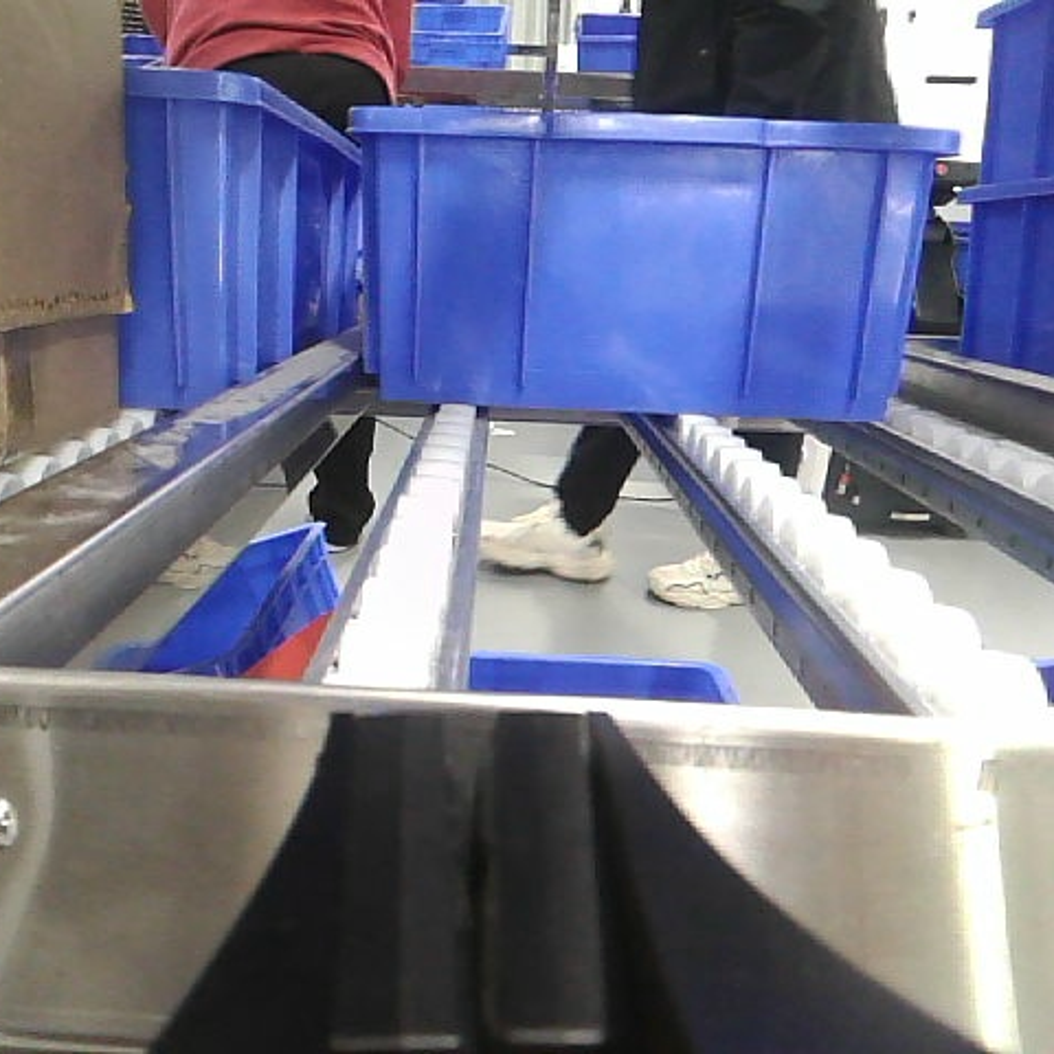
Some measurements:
Input: Turning the picture 90 degrees anticlockwise into portrait, which half would hold the conveyor seen at (23, 855), the top or bottom?
Output: Bottom
Input: Which half, bottom or top, does the conveyor seen at (23, 855) occupy after the frame is given a three-quarter turn anticlockwise?
Output: Top
